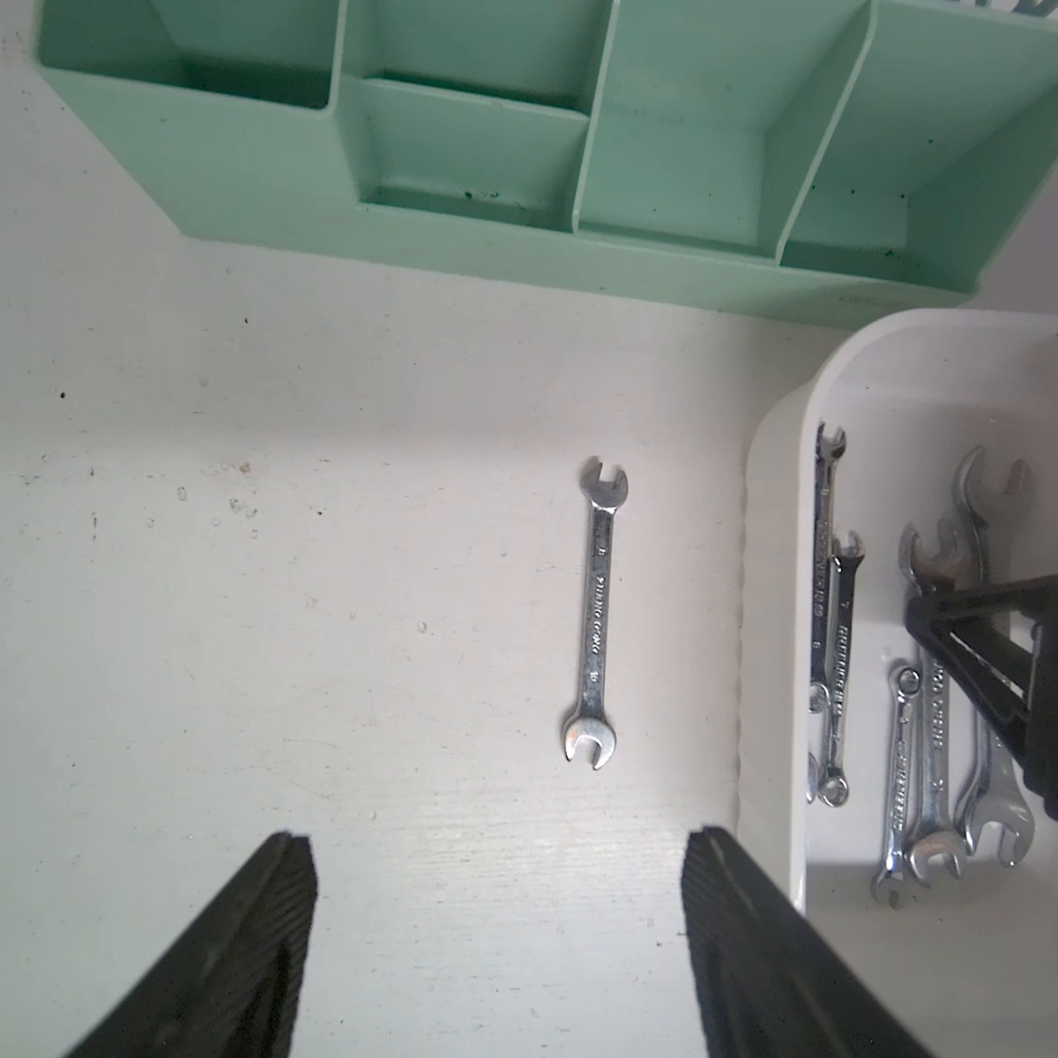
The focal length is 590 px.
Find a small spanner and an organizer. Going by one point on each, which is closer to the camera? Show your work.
Small spanner: pixel (904, 674), depth ≈ 26.8 cm
Organizer: pixel (804, 160), depth ≈ 21.6 cm
Comparison: 21.6 < 26.8
Closer: organizer
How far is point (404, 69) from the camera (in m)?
0.234
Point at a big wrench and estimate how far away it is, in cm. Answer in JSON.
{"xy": [992, 802], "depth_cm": 26.8}
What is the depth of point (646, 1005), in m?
0.259
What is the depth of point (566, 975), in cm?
25.6
